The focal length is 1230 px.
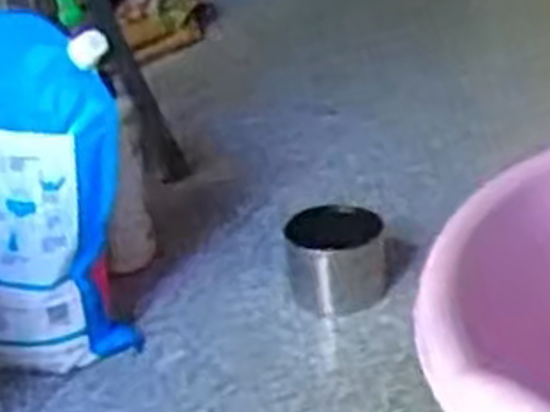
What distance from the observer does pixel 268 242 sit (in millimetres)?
1239

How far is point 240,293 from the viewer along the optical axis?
1.195 m

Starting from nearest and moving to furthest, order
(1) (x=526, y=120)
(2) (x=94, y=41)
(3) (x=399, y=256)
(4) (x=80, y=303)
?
(2) (x=94, y=41), (4) (x=80, y=303), (3) (x=399, y=256), (1) (x=526, y=120)

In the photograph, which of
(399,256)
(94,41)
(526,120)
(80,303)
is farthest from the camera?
(526,120)

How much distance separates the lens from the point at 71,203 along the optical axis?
1.041 metres

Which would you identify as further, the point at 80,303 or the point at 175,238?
the point at 175,238

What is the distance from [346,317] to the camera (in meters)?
1.145

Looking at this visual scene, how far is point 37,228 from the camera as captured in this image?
3.468 feet

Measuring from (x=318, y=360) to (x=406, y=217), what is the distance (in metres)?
0.281

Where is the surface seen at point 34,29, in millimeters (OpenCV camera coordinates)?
(-198, -146, 1015)

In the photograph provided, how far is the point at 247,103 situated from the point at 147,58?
232 millimetres

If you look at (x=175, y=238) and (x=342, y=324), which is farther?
(x=175, y=238)

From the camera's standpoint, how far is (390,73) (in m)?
1.638

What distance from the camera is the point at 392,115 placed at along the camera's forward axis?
4.969 ft

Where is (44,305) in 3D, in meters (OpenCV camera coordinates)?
(-0.197, 0.085, 1.082)

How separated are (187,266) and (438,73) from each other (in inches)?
20.91

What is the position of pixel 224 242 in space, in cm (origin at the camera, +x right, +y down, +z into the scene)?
(-5.2, 3.7, 129.8)

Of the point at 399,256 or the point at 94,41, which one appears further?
the point at 399,256

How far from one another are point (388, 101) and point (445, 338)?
0.824 metres

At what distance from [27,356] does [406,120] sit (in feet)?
1.966

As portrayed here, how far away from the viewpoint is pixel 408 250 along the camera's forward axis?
127.3cm

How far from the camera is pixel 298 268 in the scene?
117.7 centimetres

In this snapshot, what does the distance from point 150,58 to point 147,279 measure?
1.888 feet
